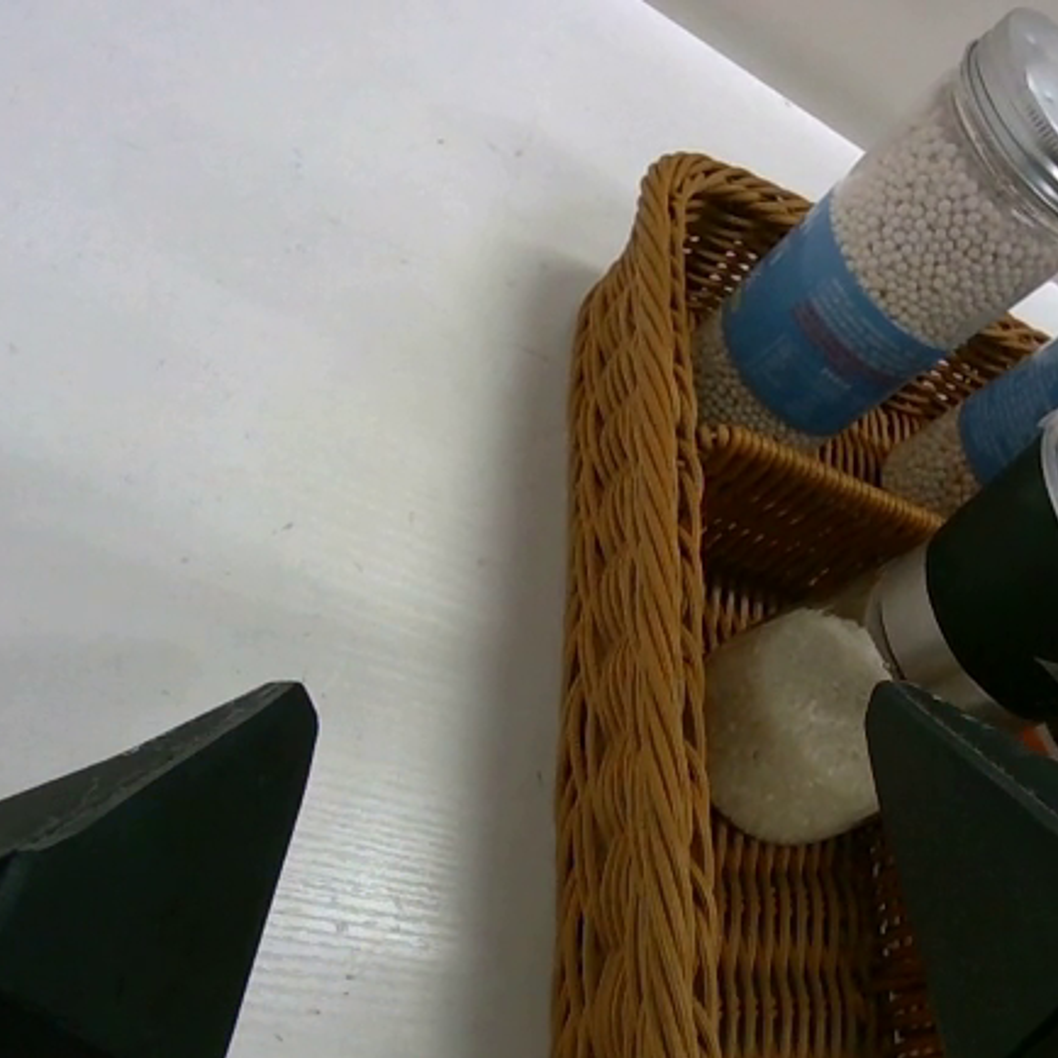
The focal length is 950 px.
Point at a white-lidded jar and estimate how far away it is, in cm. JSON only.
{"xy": [1020, 159], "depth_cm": 22.2}
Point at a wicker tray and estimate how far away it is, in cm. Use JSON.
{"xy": [739, 993], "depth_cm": 24.7}
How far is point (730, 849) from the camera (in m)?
0.27
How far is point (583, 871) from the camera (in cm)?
22.9
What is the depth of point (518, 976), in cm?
22.5
